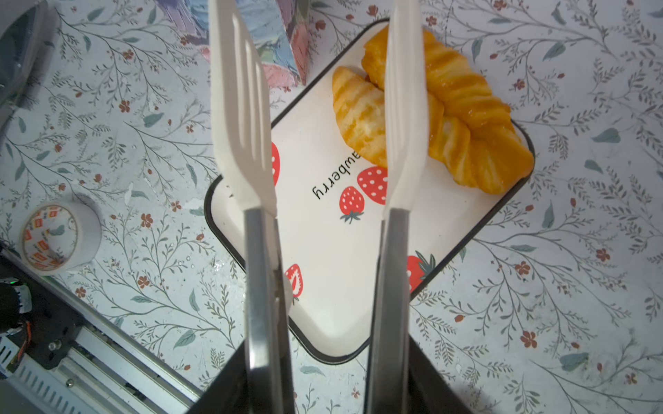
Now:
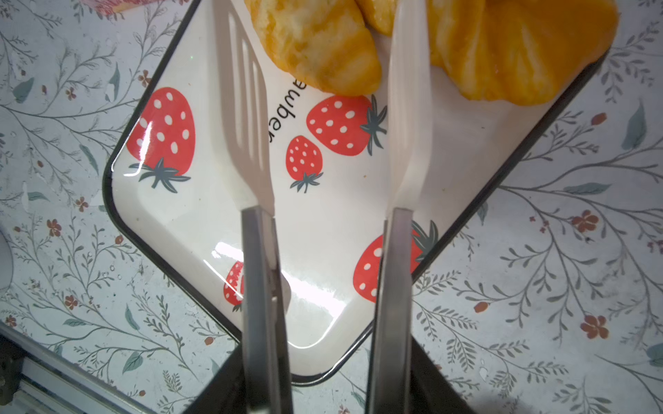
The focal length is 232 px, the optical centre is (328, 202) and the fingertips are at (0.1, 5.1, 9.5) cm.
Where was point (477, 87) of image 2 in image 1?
[464, 179]
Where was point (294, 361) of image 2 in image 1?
[323, 344]
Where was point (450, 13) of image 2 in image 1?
[452, 140]
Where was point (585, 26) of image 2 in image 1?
[517, 160]
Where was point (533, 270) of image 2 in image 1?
[492, 296]
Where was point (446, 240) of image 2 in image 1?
[439, 268]
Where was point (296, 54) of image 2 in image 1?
[363, 142]
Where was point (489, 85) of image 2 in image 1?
[470, 179]
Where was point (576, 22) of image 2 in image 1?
[513, 158]
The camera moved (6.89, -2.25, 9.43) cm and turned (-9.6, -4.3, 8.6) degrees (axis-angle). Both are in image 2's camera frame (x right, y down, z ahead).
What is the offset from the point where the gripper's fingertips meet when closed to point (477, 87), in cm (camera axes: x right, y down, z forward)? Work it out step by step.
Match in image 1: (464, 179)
Lens distortion: small, but non-square pixels can throw off triangulation
Estimated depth ≈ 15.0 cm
Right of the camera ≈ 9.7 cm
Down from the camera ≈ -7.0 cm
From the fingertips = (right, down, depth) - fingertips = (9.7, -7.0, 15.0) - (0.1, 5.1, 9.5) = (9.6, -12.1, 5.5) cm
Between the fingers? no
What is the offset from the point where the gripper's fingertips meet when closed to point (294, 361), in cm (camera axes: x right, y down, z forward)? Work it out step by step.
Match in image 1: (323, 344)
Lens distortion: small
Corrected for the turn = (323, 344) rotated by (9.6, 4.3, -8.6) degrees = (357, 294)
Shift in y = 294 - 361 = -67 px
Pixels from centre = 294 - 202 = 92 px
Depth = (focal length * move down - pixels from centre * move ahead) / shift = (232 * (-2.25) - 92 * 9.43) / (-67) = (-522 - 867.56) / (-67) = -1389.56 / (-67) = 20.7 cm
Right of the camera ≈ -3.0 cm
Down from the camera ≈ 13.2 cm
From the fingertips = (right, down, depth) - fingertips = (-3.0, 13.2, 20.7) - (0.1, 5.1, 9.5) = (-3.1, 8.1, 11.2) cm
Between the fingers? no
